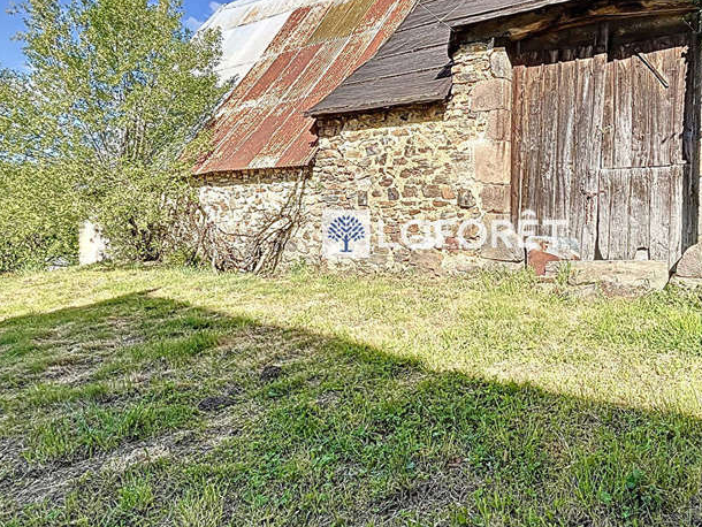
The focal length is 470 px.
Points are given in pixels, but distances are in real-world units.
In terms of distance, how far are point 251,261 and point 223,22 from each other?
766 cm

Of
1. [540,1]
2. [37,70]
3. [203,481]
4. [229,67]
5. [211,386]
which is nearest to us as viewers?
[203,481]

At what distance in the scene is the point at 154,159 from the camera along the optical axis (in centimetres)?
902

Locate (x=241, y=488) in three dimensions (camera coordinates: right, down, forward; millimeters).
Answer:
(-398, 880, 2041)

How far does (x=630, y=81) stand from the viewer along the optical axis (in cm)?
402

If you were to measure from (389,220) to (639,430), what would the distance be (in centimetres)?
433

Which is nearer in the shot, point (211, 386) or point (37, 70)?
point (211, 386)

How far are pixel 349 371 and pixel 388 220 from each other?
3.18 meters

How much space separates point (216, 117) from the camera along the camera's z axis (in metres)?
9.39

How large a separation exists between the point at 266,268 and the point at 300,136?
82.2 inches

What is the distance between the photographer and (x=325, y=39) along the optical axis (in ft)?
29.0

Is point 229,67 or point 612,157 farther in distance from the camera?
point 229,67

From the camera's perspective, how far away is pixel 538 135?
4785mm

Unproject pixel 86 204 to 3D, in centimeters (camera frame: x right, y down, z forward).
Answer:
(-405, -101, 843)

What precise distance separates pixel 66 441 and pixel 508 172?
14.1 ft

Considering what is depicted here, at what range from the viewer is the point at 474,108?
4929mm

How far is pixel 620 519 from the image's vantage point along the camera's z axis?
58.7 inches

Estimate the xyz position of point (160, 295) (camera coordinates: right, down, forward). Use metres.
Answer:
(-2.16, 0.34, 6.20)

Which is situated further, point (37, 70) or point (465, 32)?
point (37, 70)

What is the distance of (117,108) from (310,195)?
13.4 ft

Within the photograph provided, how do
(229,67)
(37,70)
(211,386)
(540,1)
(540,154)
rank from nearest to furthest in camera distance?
(211,386) → (540,1) → (540,154) → (37,70) → (229,67)

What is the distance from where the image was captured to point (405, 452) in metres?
2.10

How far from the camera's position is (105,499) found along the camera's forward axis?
2093 mm
